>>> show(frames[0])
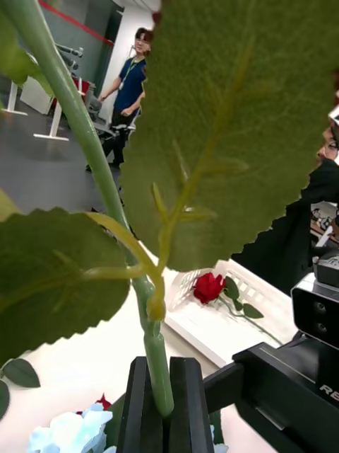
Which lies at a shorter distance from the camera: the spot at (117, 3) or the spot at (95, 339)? The spot at (95, 339)
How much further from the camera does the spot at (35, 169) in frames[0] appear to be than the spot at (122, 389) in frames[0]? Approx. 263.1 cm
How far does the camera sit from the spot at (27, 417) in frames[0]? Approx. 36.4 cm
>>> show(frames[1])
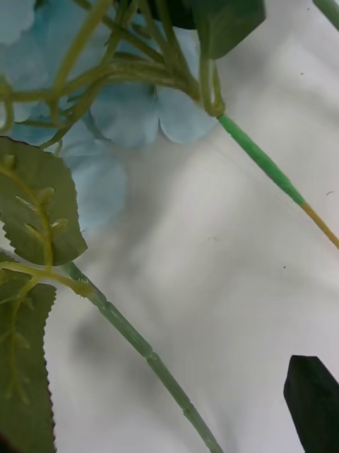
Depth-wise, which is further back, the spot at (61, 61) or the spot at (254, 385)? The spot at (254, 385)
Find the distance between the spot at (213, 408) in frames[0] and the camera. Approx. 21.1 cm
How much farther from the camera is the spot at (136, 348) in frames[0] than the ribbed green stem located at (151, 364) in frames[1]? 39.0 cm
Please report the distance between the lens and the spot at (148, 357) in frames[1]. Approx. 14.2 cm
